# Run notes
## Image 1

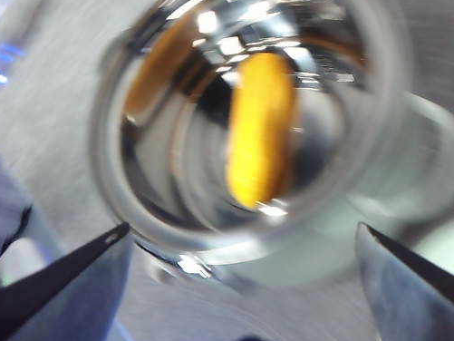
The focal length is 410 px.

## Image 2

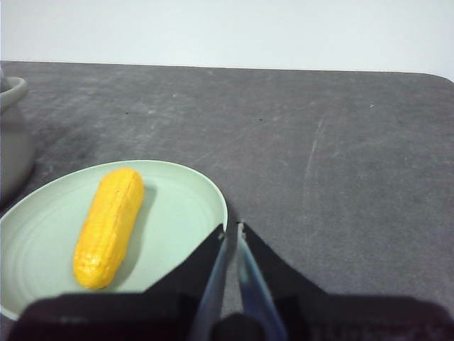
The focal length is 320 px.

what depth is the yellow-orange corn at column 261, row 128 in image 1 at 12.2 inches.
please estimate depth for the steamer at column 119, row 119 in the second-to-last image 12.8 inches.
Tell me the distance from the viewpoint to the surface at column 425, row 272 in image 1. 3.8 inches.
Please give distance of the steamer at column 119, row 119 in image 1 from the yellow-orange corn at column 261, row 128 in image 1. 4.4 inches.
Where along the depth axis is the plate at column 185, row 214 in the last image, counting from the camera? 12.5 inches.
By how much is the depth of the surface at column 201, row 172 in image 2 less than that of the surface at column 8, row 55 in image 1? 13.2 inches.
